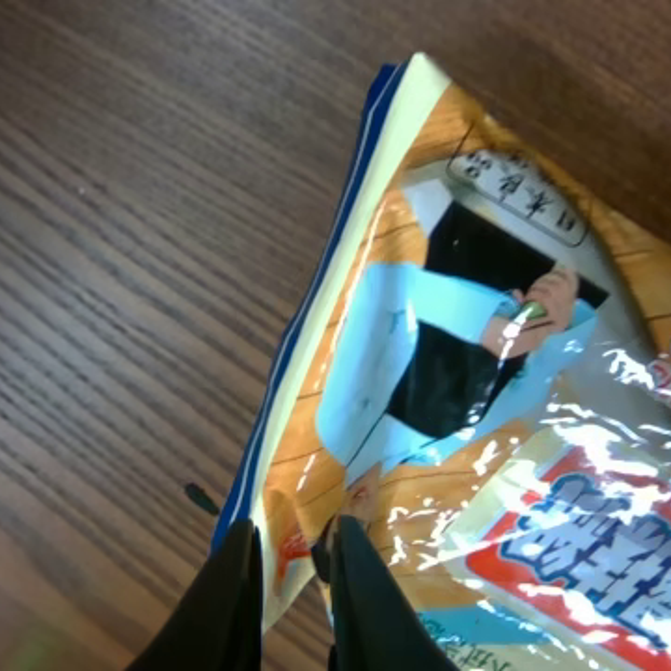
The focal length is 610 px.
Would a 60 millimetres advance of the TCP along its approach vector fall short of the snack packet? True or false? Answer: false
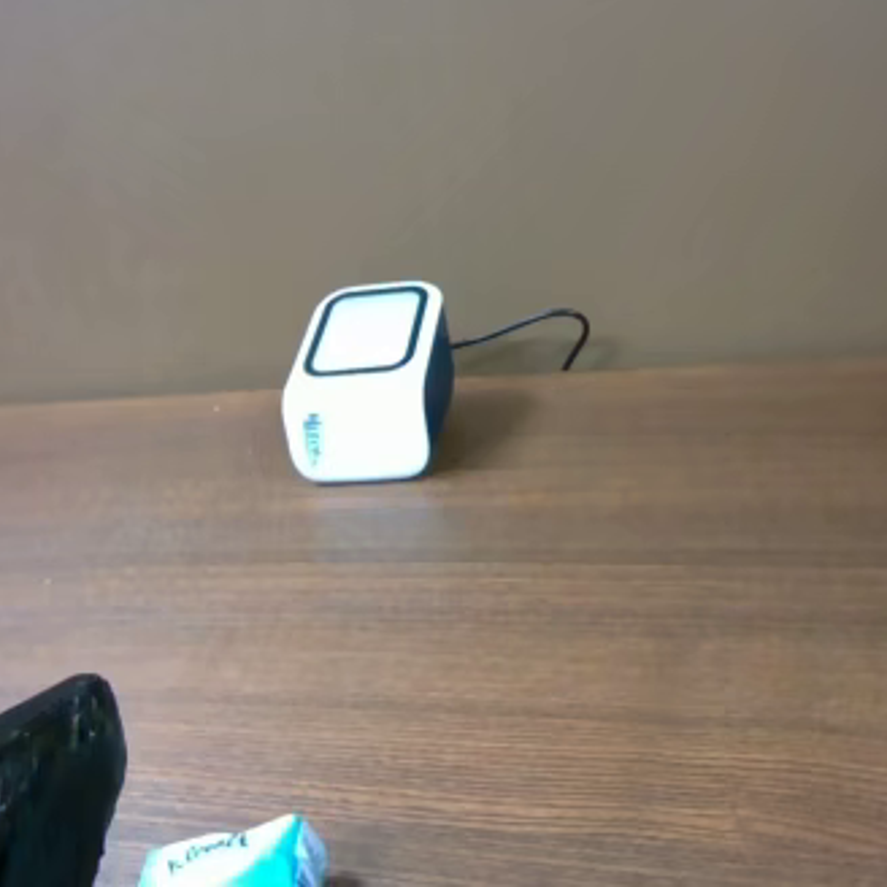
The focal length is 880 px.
Would a 300 millimetres advance of the TCP along its approach vector fall short of the snack packet near (290, 845)? True or false? Answer: false
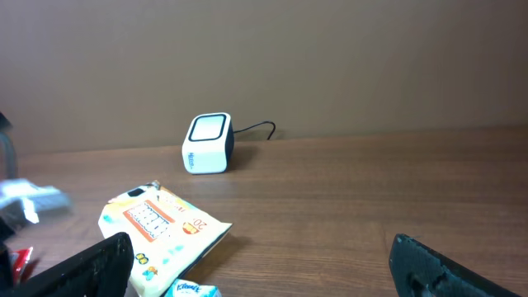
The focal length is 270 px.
Would a 100 millimetres advance of the TCP along its approach vector fall short of the snack packet near (175, 233)? True or false? Answer: true
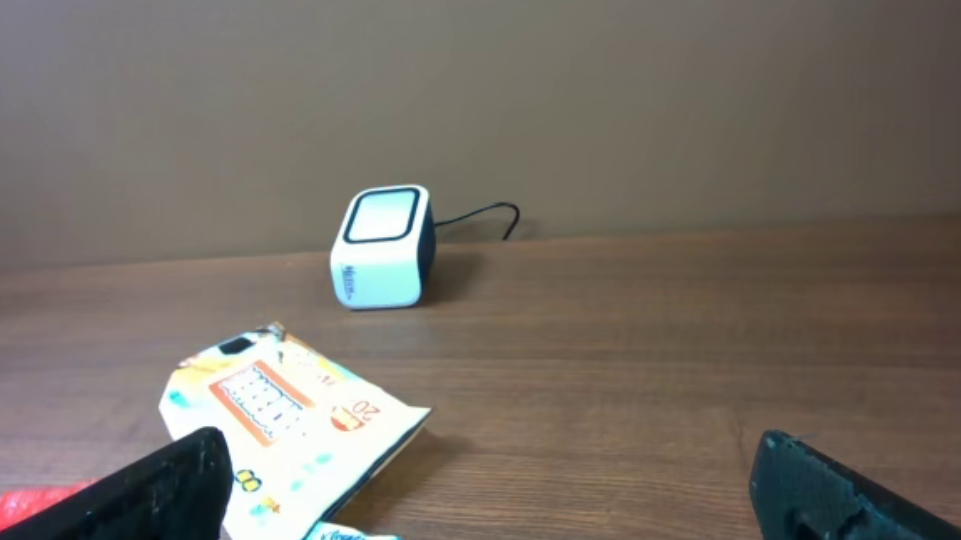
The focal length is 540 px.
Would a 300 millimetres advance of the TCP along its approach vector fall short of the snack packet near (313, 425)? True or false? Answer: false
